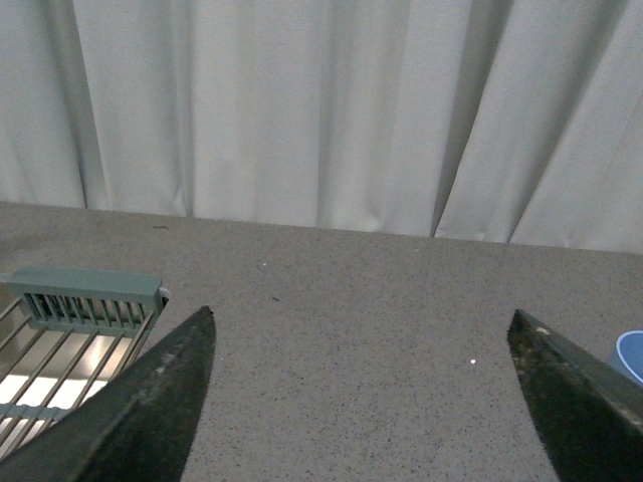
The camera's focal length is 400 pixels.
**Question:** is the point at (x=253, y=464) nearer to camera compared to the point at (x=368, y=374)
Return JSON.
**Answer:** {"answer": true}

**Question:** How far does the camera sit from the point at (x=411, y=264) (inches)? Return JSON.
**Answer:** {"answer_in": 23.4}

**Question:** Which one is more distant from the lens: the point at (x=383, y=430) or the point at (x=142, y=59)? Return JSON.
**Answer:** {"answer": "point at (x=142, y=59)"}

**Question:** Give me the range from the camera to the point at (x=77, y=225). Answer in inches. Return JSON.
**Answer:** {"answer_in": 24.9}

**Question:** Is the point at (x=583, y=222) nearer than 11 inches to the camera or not? Return JSON.
**Answer:** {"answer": false}

**Question:** How far is the point at (x=253, y=464) to the point at (x=583, y=222) (inches)? Return JSON.
**Answer:** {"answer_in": 23.9}

